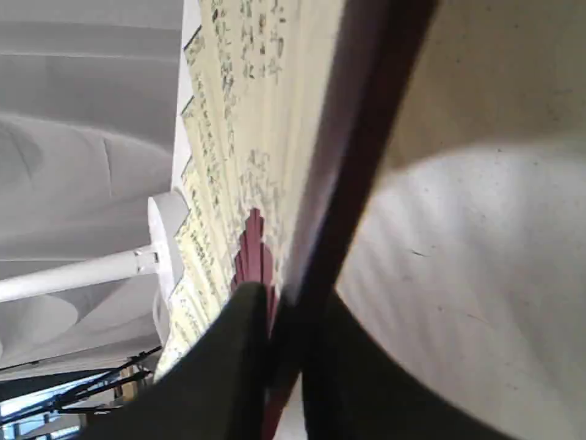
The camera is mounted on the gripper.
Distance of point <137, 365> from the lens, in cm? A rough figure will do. 331 cm
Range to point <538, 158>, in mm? 141 mm
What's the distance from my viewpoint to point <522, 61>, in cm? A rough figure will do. 14 cm
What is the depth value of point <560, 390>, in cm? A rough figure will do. 15 cm
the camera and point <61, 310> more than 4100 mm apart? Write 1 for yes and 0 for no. 0
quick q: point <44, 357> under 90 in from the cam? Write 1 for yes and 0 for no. 0
